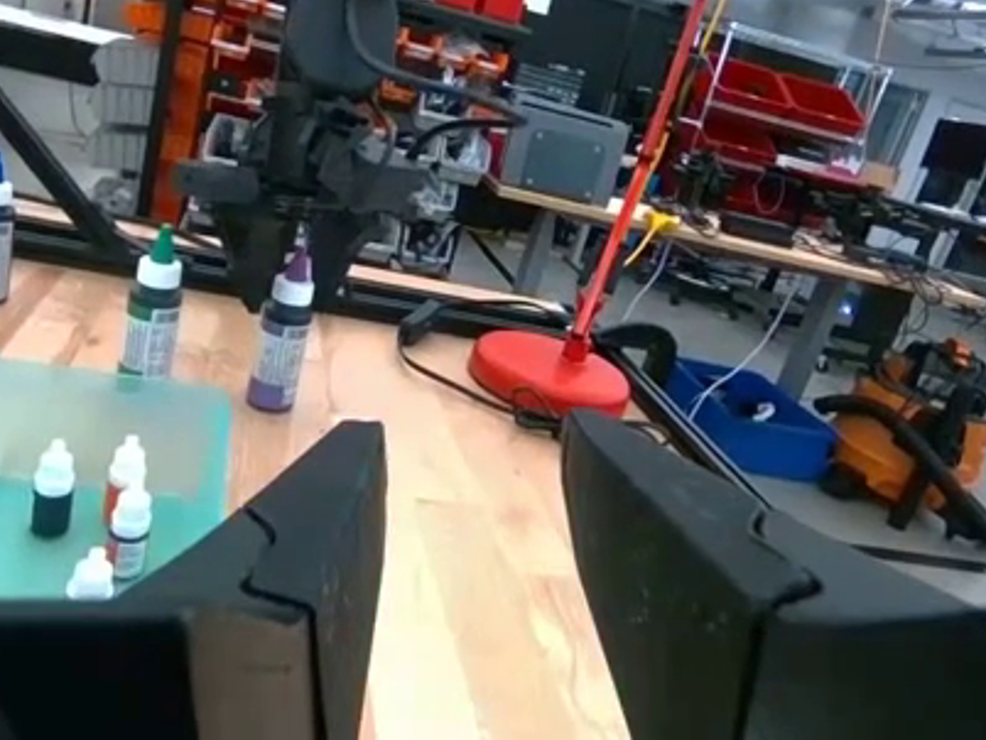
By how much should the gripper move forward to bring its tips level with the white cap located at <55, 471>? Roughly is fine. Answer in a sentence. Answer: In the gripper's forward direction, the gap from the tips to the white cap located at <55, 471> measures 9 inches.
Tell me the horizontal and vertical moves to align the end effector with the white cap located at <55, 471>. Roughly is fine. Answer in a sentence. Answer: In the plane perpendicular to the gripper's axis, the tool must move to align with the white cap located at <55, 471> by 7 inches to the left and 6 inches down.
